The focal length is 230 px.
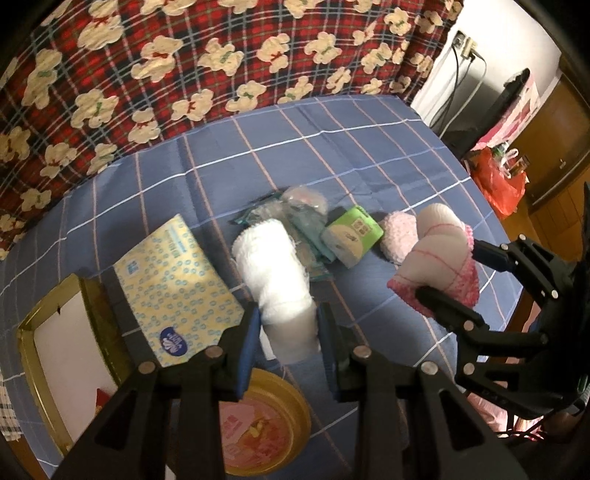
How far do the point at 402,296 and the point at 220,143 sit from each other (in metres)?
0.33

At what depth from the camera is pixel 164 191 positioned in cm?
27.6

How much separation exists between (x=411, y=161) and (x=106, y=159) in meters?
0.55

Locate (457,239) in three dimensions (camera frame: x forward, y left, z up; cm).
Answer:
(12.6, -11.9, 0.9)

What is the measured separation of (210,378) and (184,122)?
399mm

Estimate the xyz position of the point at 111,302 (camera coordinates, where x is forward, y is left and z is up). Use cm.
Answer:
(21.3, 22.2, -6.2)

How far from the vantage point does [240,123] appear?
34.1 cm

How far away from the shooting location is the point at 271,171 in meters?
0.30

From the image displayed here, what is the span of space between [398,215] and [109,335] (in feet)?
1.23

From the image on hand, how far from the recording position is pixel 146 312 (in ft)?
0.55

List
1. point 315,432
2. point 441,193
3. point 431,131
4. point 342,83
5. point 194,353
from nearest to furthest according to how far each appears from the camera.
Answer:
point 194,353
point 315,432
point 441,193
point 342,83
point 431,131

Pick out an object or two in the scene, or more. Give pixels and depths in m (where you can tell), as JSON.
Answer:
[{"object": "orange-red plastic bag", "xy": [498, 185]}, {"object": "blue checked cloth", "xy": [332, 148], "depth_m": 0.338}, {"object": "yellow tissue pack", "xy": [173, 284], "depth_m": 0.179}]

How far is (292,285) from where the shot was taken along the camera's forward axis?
0.385ft

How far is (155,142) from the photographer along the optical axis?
1.034ft

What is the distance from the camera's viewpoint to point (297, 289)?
4.66 inches

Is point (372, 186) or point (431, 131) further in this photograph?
point (431, 131)

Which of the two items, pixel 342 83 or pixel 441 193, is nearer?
pixel 441 193

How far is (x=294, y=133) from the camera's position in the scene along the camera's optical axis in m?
0.34
